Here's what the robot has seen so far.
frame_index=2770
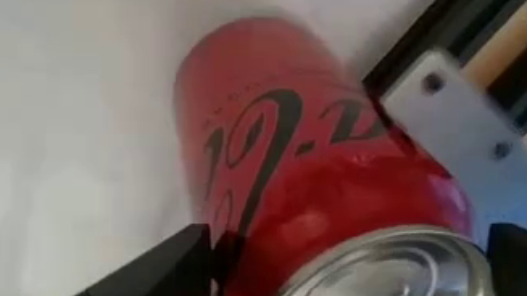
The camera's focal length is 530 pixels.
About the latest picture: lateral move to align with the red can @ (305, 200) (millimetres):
10 to the left
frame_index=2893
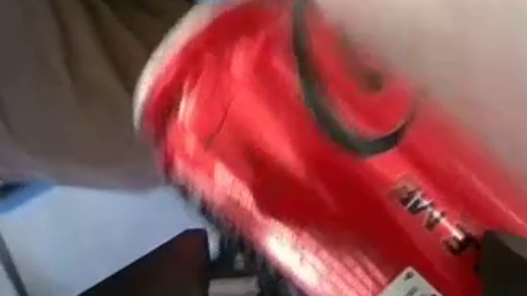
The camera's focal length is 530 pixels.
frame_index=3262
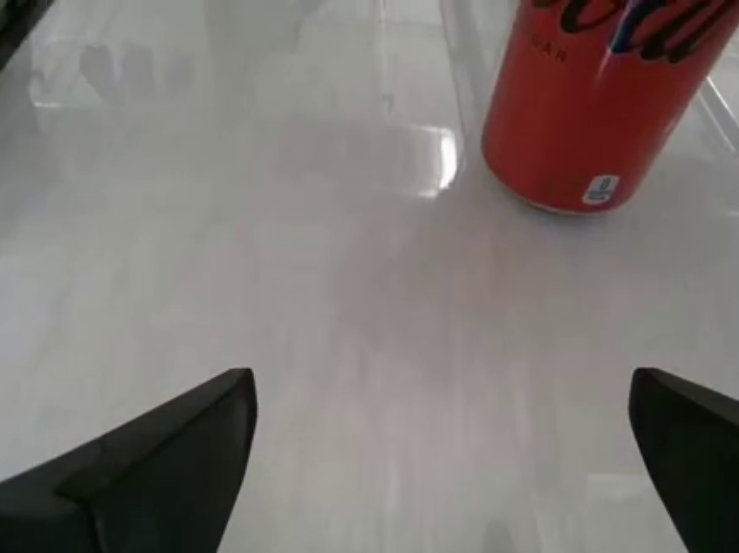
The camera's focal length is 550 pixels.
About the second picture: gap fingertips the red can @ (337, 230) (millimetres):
7
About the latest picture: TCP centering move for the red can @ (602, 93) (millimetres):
55 to the right, 58 up
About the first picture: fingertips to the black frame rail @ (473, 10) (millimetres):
136
